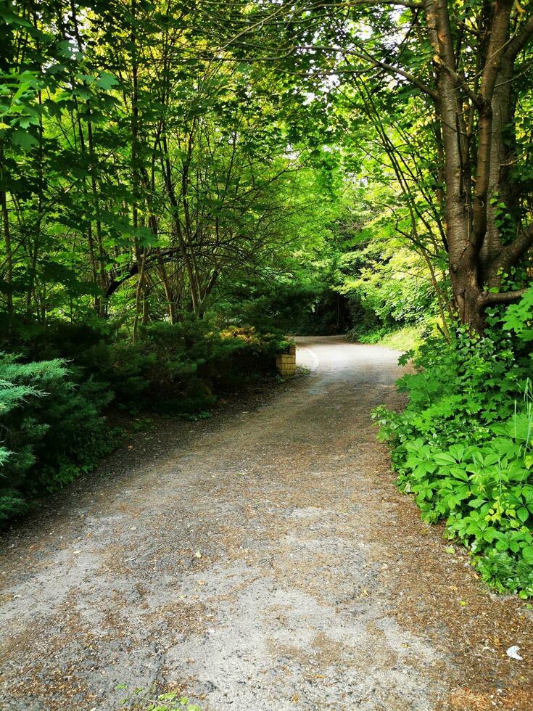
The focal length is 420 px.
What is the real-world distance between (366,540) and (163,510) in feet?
5.99

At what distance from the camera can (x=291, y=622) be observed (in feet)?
7.89

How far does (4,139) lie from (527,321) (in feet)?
18.9

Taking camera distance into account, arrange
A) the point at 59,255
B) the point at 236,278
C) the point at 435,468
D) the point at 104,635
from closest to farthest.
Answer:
the point at 104,635, the point at 435,468, the point at 59,255, the point at 236,278

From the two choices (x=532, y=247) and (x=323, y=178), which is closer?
(x=532, y=247)

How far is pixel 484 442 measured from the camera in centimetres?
347

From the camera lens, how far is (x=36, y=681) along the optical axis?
6.83ft

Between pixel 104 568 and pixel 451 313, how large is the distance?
4.52 m

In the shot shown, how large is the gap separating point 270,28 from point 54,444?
556cm

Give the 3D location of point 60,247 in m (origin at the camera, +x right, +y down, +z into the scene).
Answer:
(-2.73, -1.44, 5.59)

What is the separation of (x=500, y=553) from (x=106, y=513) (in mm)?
3181

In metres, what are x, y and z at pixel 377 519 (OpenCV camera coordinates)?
(0.92, 1.37, 3.52)

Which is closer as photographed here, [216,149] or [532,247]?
[532,247]

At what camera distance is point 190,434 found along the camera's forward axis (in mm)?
6340

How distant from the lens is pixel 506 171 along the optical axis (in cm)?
452

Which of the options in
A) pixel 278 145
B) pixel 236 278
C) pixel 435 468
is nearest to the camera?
pixel 435 468

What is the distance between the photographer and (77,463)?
4906 mm

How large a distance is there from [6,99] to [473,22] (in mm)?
5527

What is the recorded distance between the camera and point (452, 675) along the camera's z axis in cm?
202

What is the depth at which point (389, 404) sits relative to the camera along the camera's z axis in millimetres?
7277

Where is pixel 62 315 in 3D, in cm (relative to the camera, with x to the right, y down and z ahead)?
(-371, -72, 766)

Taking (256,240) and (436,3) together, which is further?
(256,240)

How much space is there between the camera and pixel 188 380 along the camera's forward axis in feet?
24.0
